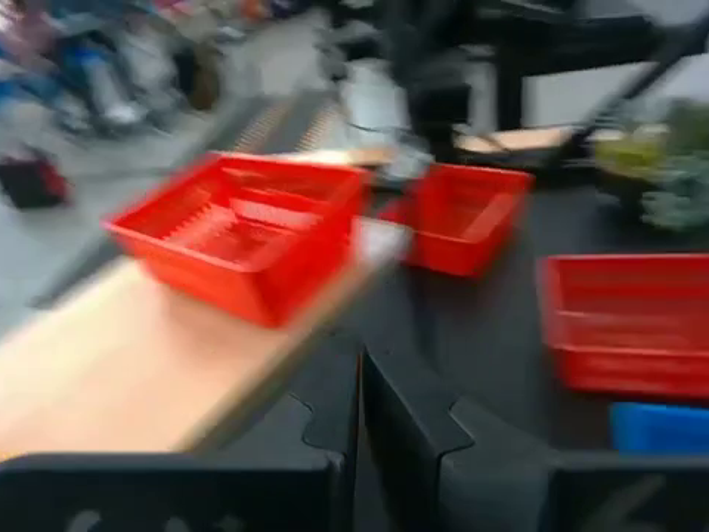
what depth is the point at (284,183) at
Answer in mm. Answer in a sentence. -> The point at (284,183) sits about 338 millimeters away.
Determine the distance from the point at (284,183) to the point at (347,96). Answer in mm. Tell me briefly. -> Approximately 882 millimeters.
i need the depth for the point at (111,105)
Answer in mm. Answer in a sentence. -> I'd say 4042 millimeters.
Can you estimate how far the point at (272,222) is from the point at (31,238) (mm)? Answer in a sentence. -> The distance is about 3176 millimeters.
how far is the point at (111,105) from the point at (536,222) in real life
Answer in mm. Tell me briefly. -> Looks like 4404 millimeters.
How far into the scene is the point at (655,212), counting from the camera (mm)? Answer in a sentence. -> The camera is 518 millimeters from the point at (655,212).
